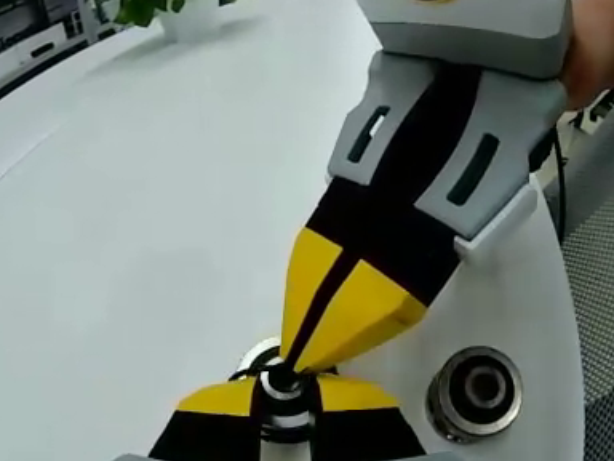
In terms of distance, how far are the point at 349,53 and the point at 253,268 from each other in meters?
0.430

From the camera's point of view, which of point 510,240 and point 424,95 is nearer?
point 424,95

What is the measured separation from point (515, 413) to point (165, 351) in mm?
166

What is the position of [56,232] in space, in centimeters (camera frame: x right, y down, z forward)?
(-19.8, 0.3, 21.6)

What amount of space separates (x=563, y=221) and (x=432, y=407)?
7.04 inches

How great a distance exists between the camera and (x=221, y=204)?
9.08 inches

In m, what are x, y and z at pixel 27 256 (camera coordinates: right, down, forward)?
(-0.217, 0.022, 0.197)

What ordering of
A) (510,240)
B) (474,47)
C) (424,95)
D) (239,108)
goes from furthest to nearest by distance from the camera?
1. (239,108)
2. (510,240)
3. (424,95)
4. (474,47)

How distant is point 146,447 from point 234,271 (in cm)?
10.8

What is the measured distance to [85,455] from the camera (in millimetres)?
108

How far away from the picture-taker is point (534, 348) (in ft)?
0.469

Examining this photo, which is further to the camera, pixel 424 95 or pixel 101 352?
pixel 101 352

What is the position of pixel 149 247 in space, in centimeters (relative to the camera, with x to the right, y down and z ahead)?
(-10.2, 1.1, 20.3)

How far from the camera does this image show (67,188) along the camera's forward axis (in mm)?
257

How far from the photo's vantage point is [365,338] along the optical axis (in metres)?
0.102

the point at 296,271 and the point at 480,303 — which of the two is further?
the point at 480,303

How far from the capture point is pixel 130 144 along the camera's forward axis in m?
0.304

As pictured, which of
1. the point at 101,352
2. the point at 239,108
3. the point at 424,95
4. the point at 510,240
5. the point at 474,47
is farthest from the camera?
the point at 239,108

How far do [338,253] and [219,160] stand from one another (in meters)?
0.190

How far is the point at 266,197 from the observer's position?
9.18 inches

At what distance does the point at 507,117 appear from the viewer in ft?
0.297

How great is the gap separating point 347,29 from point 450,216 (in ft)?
2.223

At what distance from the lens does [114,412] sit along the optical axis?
0.415ft
